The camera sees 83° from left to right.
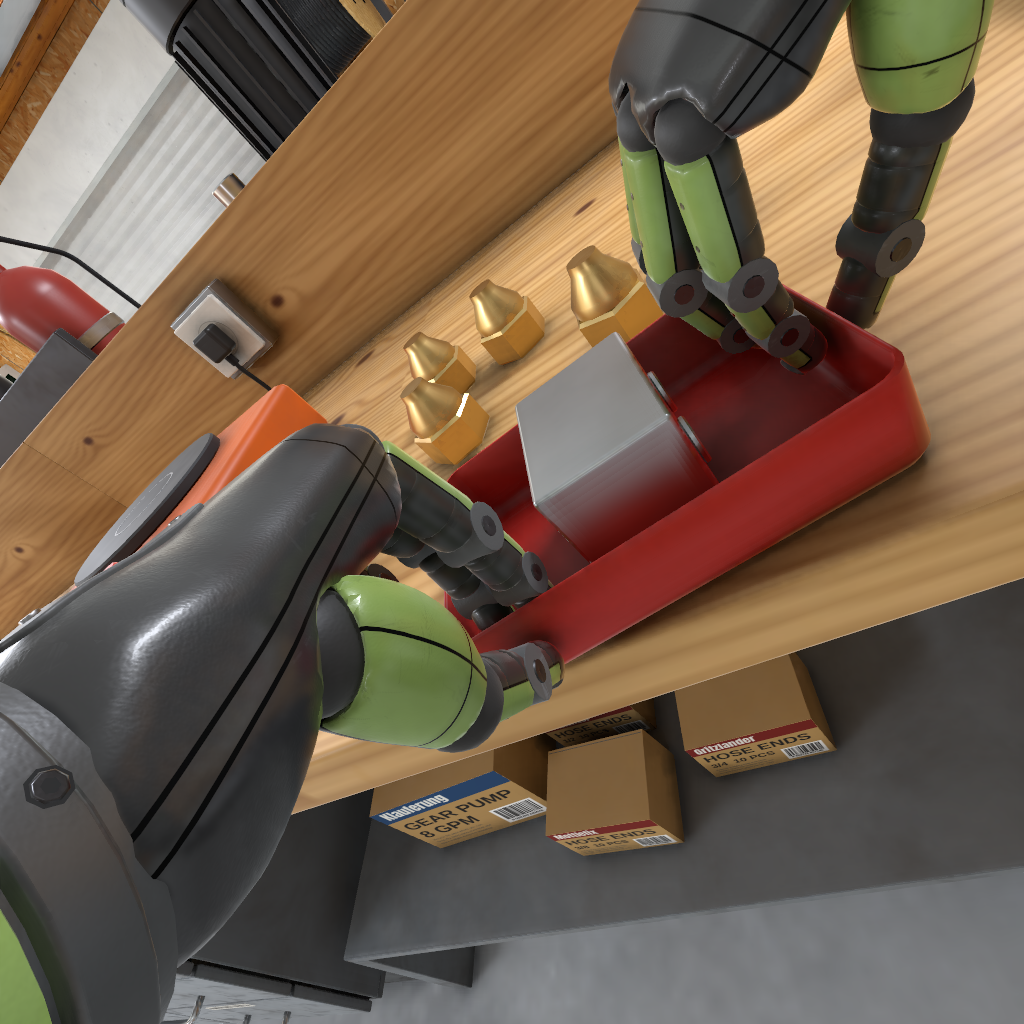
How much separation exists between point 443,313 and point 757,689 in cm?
56.7

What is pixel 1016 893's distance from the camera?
70.8 cm

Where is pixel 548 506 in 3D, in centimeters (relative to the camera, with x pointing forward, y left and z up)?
(18.0, -1.1, 0.2)

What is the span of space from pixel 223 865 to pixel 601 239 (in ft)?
1.561

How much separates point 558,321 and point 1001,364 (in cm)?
27.7

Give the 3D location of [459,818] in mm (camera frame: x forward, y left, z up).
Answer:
(867, 79, -463)

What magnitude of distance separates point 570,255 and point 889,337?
326 mm

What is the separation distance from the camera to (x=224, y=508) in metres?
0.100

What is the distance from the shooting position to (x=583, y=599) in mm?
182

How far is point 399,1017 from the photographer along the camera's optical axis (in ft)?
3.648

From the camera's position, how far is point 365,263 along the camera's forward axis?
2.362ft

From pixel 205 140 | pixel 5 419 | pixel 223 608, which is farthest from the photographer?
pixel 205 140

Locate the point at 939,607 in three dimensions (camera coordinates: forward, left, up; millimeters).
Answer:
(699, -520, -116)

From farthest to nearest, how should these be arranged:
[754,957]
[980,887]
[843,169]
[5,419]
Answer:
[5,419] > [754,957] > [980,887] > [843,169]

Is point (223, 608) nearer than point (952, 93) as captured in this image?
Yes

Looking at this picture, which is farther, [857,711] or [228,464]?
[857,711]

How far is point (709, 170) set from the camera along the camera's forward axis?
14.0 cm

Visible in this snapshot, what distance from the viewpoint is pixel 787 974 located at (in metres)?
0.796

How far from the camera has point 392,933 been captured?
903mm

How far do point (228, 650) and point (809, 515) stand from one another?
15.9 centimetres

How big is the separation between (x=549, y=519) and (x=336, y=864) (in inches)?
44.70

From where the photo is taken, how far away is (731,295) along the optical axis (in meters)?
0.164

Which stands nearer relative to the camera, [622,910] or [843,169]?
[843,169]
